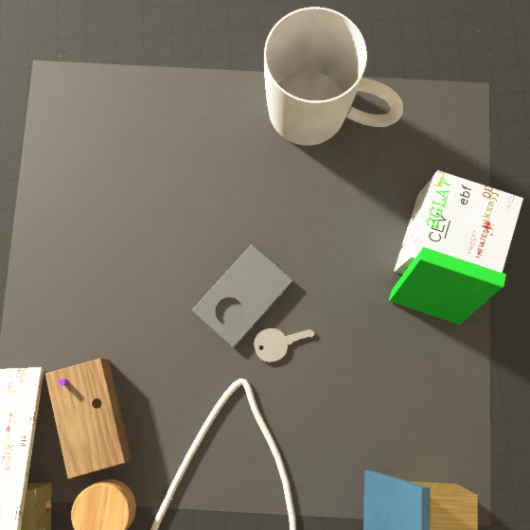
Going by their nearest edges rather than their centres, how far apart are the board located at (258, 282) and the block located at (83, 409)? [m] 0.08 metres
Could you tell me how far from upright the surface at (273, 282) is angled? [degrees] 90°
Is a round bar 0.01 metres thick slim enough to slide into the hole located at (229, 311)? yep
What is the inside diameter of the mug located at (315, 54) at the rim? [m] 0.07 metres
